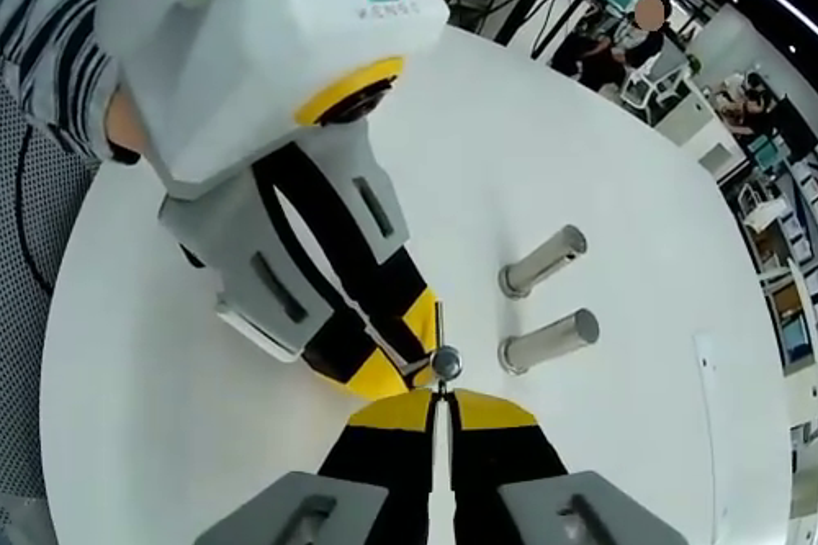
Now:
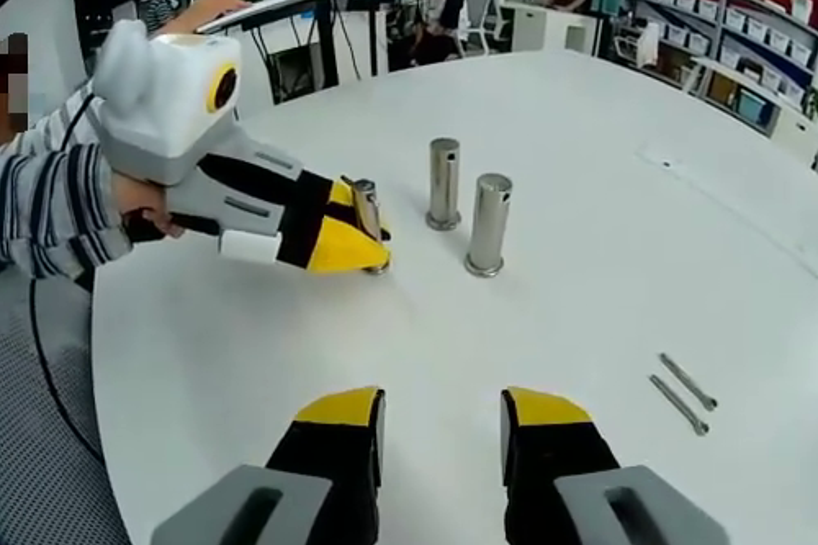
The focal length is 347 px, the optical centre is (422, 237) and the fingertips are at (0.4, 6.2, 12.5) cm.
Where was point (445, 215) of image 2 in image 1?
[520, 285]
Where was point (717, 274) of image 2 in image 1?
[655, 493]
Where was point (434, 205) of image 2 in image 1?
[518, 270]
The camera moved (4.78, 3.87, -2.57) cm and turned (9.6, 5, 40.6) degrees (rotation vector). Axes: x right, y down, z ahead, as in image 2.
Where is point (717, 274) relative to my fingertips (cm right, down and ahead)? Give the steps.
Match in image 1: (655, 493)
Lens distortion: too large to triangulate
Estimated depth ≈ 20.9 cm
Right of the camera ≈ 24.5 cm
Down from the camera ≈ 3.0 cm
From the fingertips = (right, down, depth) − fingertips = (24.5, 3.0, 20.9) − (0.4, 6.2, 12.5) = (24.1, -3.2, 8.4) cm
Would closing now pinch that exact spot? no
